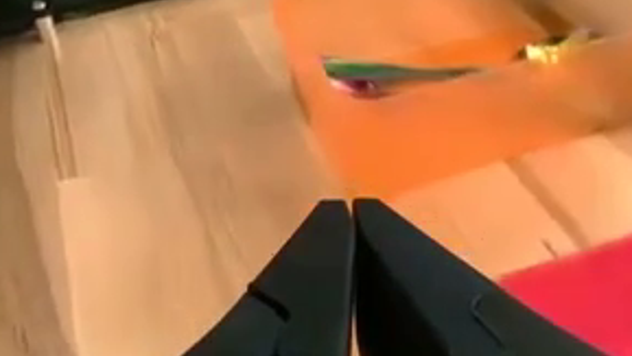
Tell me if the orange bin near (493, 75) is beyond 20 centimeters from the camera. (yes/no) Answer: Yes
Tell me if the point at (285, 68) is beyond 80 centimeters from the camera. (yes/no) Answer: No
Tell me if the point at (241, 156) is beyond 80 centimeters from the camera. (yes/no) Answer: No
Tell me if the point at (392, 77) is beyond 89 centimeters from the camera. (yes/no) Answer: No
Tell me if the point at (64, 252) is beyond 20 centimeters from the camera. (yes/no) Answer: Yes
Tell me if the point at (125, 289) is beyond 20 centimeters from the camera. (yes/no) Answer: Yes
